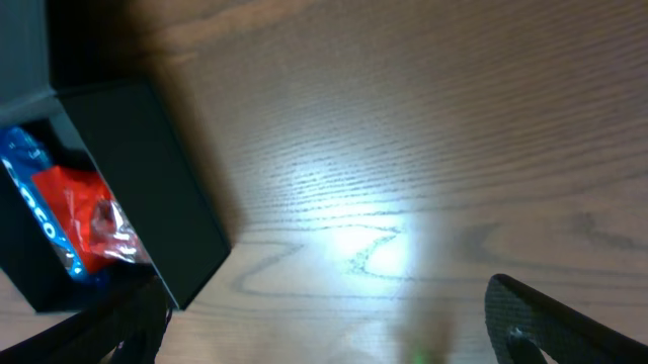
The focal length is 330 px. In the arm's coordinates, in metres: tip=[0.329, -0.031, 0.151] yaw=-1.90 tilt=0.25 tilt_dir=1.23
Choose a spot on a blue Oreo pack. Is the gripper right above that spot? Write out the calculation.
Blue Oreo pack: at (25, 158)
Going straight down, the gripper lands at: (377, 137)
Offset right in the picture ≈ -0.325 m
Offset up in the picture ≈ -0.037 m
Picture right, in the arm's axes = (cos(yaw), sin(yaw)) = (cos(-1.90), sin(-1.90)) = (-0.323, -0.946)
Picture up, in the arm's axes = (-sin(yaw), cos(yaw)) = (0.946, -0.323)
Move = offset right × picture right + offset up × picture up = -0.325 × (-0.323, -0.946) + (-0.037) × (0.946, -0.323) = (0.070, 0.319) m
New position = tip + move = (0.329, -0.031) + (0.070, 0.319) = (0.399, 0.288) m
Length of the move = √(0.070² + 0.319²) = 0.327 m
Lined up (within 0.02 m)? 0.327 ≥ 0.02, so no
